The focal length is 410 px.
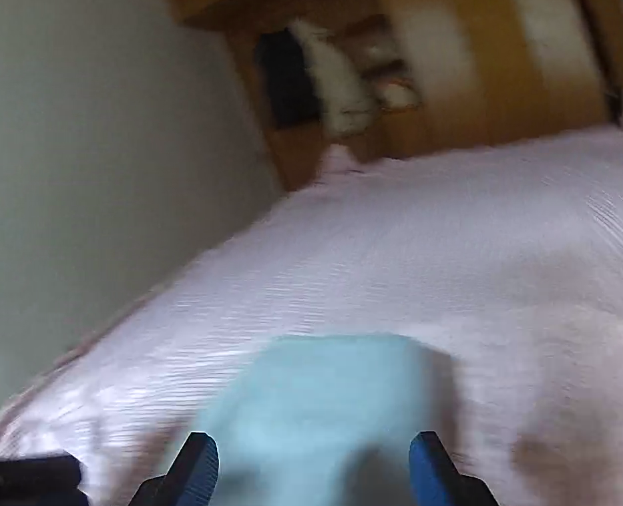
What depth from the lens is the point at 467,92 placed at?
2418mm

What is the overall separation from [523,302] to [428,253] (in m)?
0.193

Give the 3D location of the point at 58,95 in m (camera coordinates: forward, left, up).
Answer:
(1.705, 1.255, 0.865)

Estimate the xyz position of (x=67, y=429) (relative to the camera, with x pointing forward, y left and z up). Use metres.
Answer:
(0.369, 0.275, -0.182)

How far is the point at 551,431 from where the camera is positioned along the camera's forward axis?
18.4 centimetres

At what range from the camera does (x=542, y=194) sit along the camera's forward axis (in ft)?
2.006

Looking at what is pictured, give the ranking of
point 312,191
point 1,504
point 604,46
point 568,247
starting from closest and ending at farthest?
1. point 1,504
2. point 568,247
3. point 312,191
4. point 604,46

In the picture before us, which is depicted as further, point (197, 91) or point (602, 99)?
point (197, 91)

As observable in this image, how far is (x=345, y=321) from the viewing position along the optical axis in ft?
1.311

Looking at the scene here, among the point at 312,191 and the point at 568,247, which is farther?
the point at 312,191

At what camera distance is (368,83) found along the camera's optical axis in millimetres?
2999

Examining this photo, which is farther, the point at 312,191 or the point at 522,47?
the point at 522,47

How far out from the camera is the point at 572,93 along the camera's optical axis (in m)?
2.110

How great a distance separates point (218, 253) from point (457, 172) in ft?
2.057

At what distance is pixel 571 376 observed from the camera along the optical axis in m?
0.217

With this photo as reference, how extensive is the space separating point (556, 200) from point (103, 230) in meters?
1.896

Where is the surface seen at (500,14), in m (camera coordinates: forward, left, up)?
(2.138, -1.172, 1.607)

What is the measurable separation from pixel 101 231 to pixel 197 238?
73.6 centimetres

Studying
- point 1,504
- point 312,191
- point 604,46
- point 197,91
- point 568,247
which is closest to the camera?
point 1,504

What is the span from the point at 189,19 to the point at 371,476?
11.345ft

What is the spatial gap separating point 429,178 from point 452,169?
0.102 m

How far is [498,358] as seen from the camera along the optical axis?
26.4cm

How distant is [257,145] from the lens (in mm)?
3457
